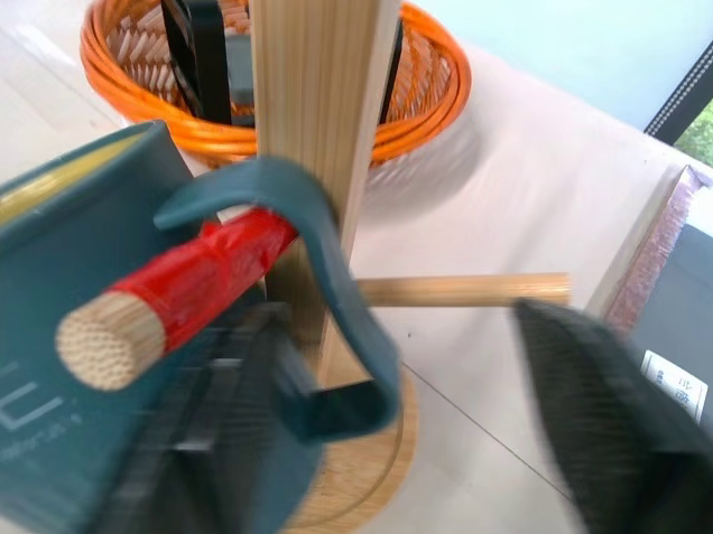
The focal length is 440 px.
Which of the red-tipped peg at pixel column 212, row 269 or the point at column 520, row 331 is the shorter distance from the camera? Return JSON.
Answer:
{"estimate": "red-tipped peg at pixel column 212, row 269"}
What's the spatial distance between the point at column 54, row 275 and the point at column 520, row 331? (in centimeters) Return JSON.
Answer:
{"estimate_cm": 9.0}
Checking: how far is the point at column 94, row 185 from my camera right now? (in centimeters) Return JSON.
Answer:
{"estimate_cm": 7.6}
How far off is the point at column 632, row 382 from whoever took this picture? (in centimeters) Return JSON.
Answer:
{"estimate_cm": 6.7}
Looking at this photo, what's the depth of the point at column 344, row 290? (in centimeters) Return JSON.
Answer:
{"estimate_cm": 9.4}
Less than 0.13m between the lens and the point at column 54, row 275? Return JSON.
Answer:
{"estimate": true}
